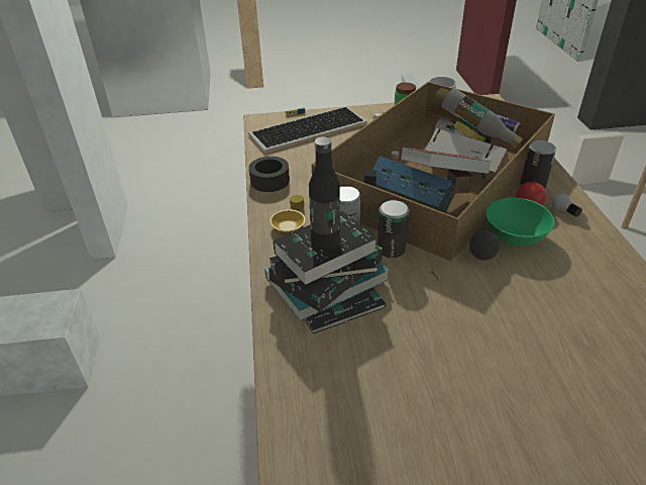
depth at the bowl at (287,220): 5 feet
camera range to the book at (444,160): 4 feet
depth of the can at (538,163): 5 feet
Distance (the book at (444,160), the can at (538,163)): 1 foot
